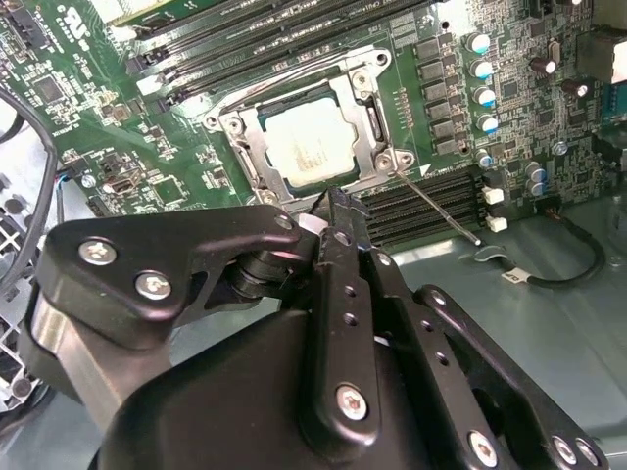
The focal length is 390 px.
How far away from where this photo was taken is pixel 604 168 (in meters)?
0.218

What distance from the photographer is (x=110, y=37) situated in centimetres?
18.8

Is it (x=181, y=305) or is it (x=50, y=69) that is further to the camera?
(x=50, y=69)

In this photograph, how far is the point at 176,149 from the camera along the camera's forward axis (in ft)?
0.719

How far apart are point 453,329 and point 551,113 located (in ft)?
0.519

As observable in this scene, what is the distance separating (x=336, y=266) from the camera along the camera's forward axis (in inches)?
3.92

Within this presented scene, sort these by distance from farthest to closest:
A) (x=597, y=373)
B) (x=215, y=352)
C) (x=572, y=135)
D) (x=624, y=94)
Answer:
(x=572, y=135), (x=624, y=94), (x=597, y=373), (x=215, y=352)

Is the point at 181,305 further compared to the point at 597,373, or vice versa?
the point at 597,373

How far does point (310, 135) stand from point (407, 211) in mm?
77

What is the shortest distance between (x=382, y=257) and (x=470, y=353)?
0.129 feet

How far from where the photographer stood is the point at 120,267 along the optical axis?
0.227ft

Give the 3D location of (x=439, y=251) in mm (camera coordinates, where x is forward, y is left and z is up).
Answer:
(249, -82, -11)

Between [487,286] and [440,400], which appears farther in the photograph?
[487,286]

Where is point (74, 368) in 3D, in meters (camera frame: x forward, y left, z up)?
(0.068, 0.042, -0.024)

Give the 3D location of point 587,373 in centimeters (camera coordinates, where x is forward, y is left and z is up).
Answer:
(16.0, -11.5, -5.8)

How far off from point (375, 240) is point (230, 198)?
9.4 centimetres

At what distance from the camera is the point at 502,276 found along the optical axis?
0.708ft

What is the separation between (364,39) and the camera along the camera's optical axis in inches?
7.27

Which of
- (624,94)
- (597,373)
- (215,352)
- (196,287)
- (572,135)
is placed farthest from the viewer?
(572,135)

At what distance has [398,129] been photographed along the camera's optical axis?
20.9cm

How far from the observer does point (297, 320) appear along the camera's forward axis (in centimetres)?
8.4

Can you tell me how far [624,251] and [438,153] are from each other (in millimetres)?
102
